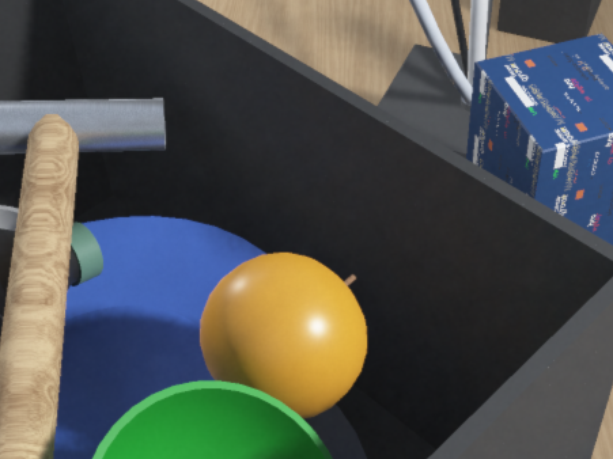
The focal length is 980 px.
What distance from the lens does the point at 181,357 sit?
0.487 metres

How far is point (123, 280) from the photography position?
0.522m

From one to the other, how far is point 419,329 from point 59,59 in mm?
292

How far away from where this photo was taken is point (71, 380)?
486 millimetres

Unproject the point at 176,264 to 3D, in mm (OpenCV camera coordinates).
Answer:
(-68, 18, 519)

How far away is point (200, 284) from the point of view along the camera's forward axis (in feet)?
1.674

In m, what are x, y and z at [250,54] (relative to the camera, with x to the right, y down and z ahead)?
(-0.027, -0.085, 0.478)

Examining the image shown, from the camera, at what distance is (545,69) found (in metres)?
0.463

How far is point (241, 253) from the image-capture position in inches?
19.92

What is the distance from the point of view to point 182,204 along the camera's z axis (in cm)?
63.7

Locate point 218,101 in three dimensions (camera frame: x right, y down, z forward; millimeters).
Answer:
(-47, -68, 528)

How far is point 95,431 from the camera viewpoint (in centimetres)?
46.4

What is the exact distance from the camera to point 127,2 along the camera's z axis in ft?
1.784
